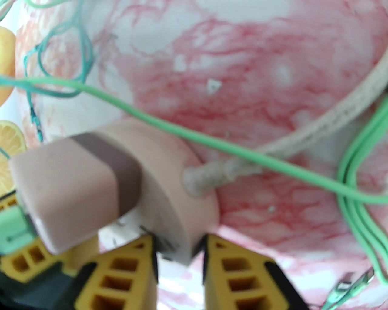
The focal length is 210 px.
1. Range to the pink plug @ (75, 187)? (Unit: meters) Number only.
0.057
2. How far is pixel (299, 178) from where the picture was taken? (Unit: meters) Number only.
0.069
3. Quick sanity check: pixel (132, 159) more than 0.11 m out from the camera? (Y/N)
N
